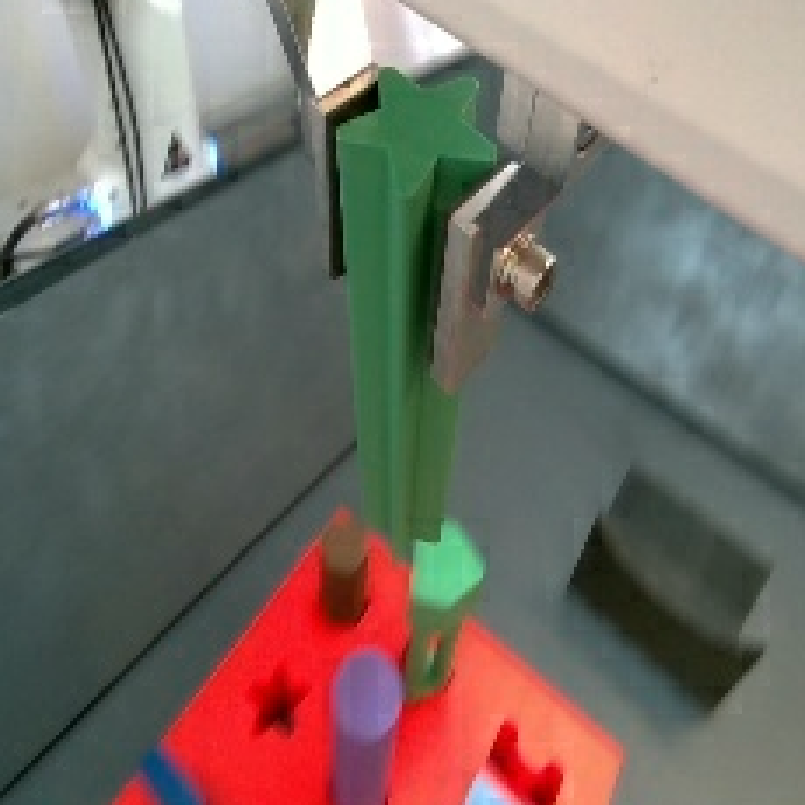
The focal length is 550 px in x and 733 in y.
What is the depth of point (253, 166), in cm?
50.3
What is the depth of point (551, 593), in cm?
45.8
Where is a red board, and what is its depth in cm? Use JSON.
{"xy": [267, 789], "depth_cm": 32.1}
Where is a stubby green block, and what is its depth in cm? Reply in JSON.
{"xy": [449, 575], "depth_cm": 28.7}
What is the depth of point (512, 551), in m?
0.48
